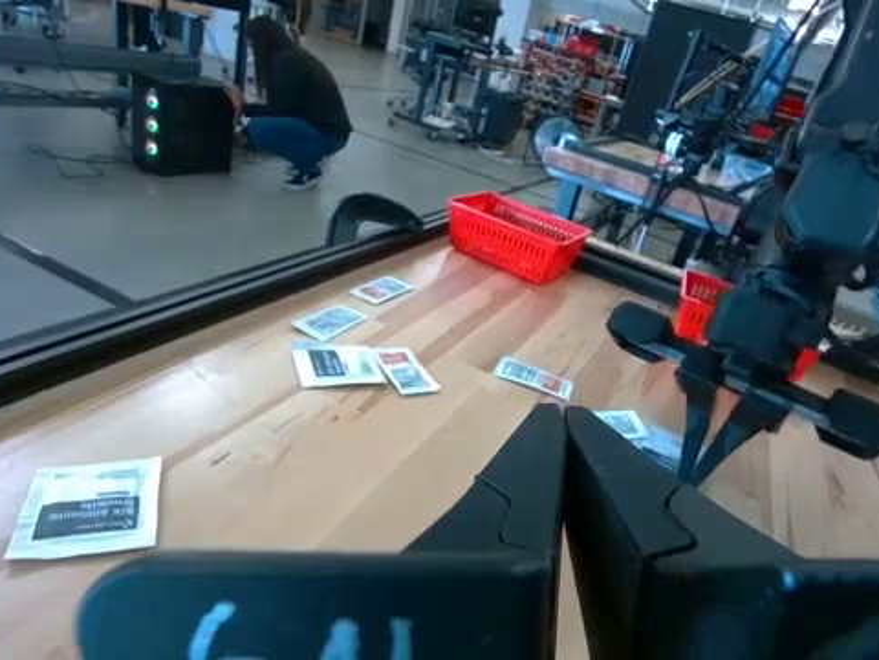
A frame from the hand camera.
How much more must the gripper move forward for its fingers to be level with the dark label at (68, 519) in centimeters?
11.2
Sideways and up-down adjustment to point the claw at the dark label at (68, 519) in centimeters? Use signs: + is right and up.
(-20.2, -10.4)
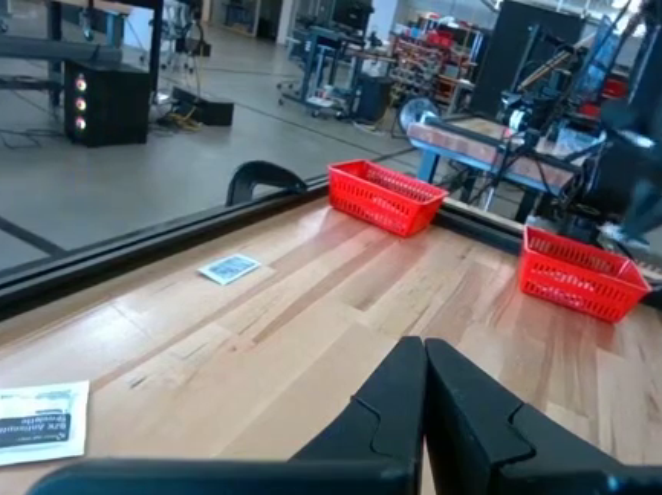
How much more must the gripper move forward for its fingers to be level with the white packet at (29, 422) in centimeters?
12.8
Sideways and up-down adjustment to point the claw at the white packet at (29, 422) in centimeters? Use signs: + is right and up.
(-20.5, -11.0)
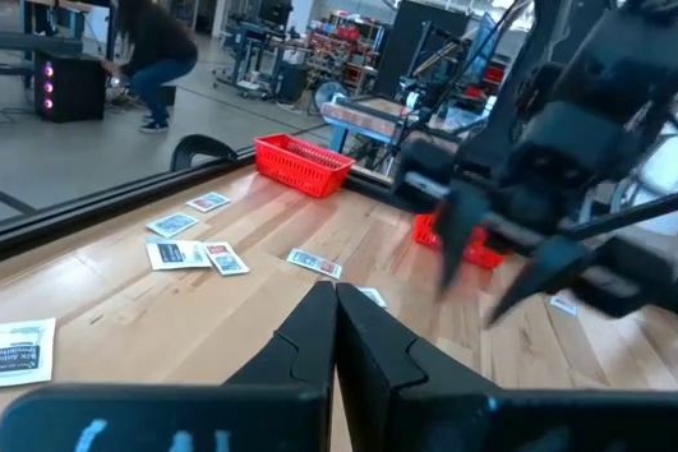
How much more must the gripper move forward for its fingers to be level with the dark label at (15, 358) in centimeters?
11.9
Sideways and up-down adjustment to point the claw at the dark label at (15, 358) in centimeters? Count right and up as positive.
(-19.2, -10.7)
